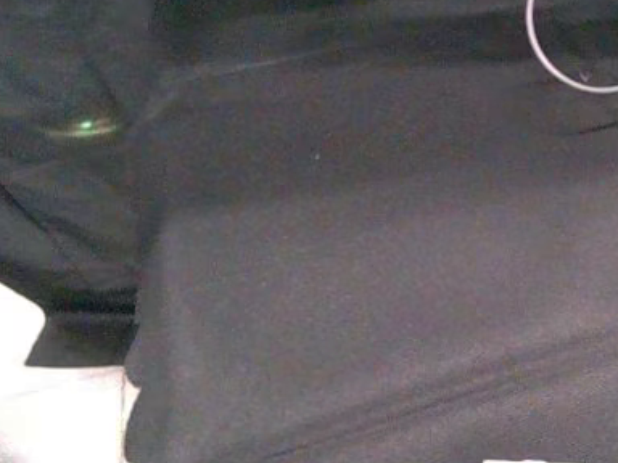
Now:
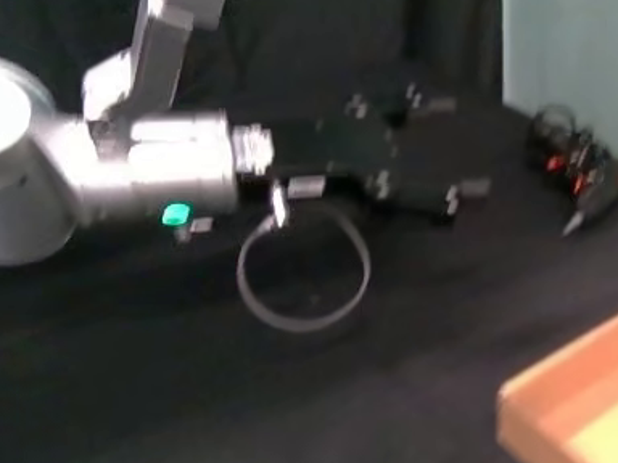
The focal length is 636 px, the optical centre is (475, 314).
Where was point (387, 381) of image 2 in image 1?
out of view
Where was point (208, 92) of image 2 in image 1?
out of view
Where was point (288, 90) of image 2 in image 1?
out of view
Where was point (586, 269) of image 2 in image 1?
out of view
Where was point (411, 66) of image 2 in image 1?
out of view
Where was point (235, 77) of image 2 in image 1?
out of view
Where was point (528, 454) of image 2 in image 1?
out of view
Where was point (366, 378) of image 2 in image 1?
out of view
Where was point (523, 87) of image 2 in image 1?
out of view
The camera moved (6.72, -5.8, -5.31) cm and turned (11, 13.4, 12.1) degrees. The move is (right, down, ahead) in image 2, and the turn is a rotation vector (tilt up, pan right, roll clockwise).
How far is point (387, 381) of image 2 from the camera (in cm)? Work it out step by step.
In image 1: out of view, so can't triangulate
Depth by eye: about 39.7 cm
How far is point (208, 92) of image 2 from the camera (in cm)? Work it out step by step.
In image 1: out of view, so can't triangulate
Depth by eye: about 82.0 cm
